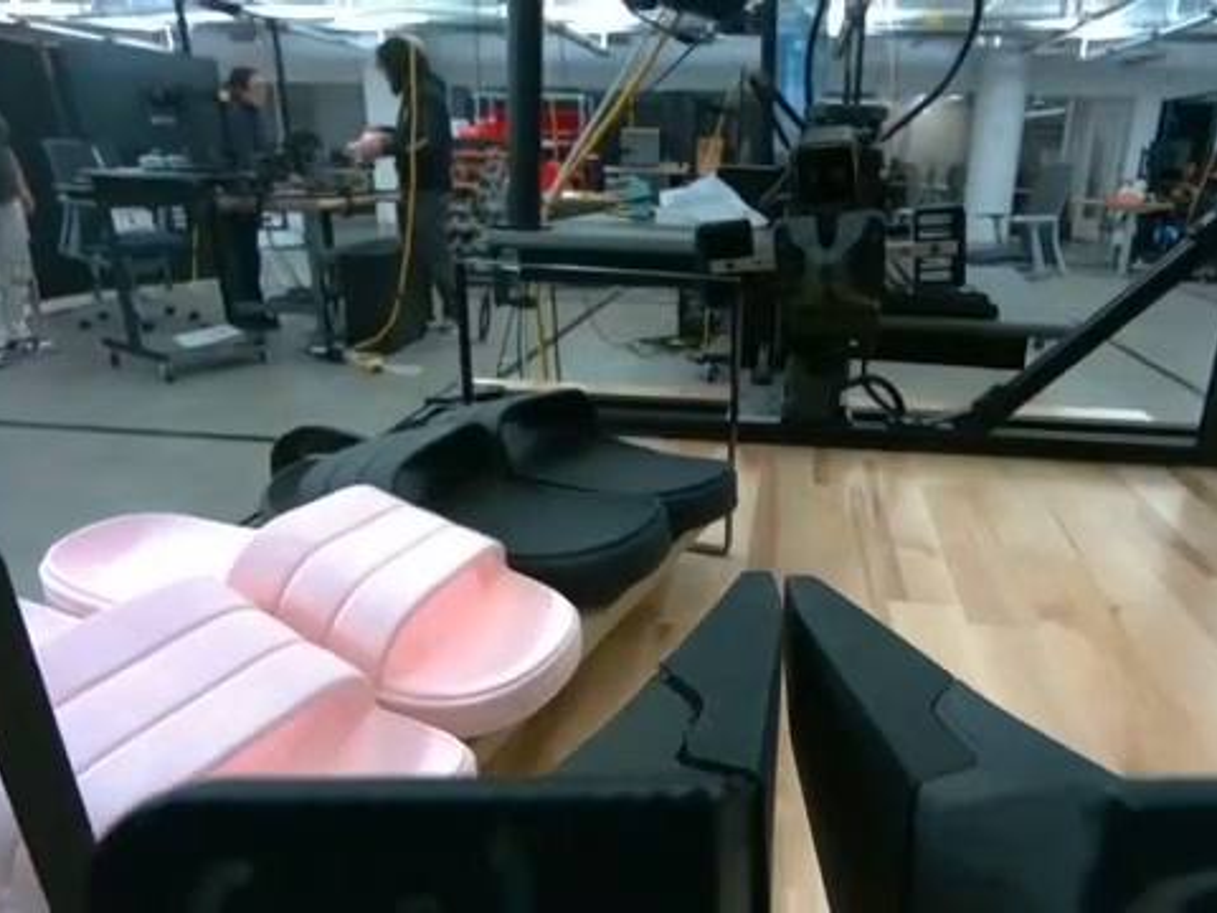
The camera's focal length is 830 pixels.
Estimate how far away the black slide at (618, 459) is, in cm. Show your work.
True size ≈ 16.0 cm
Opposite edges: (478, 405), (733, 504)
Size in the image = sqrt((733 - 478)^2 + (504 - 405)^2) = 274 px
Distance from the camera = focal length * true size / size in the image = 830 * 16.0 / 274 = 48.5 cm
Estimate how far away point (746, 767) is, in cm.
5.9
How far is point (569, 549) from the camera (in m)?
0.377
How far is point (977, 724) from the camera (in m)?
0.066
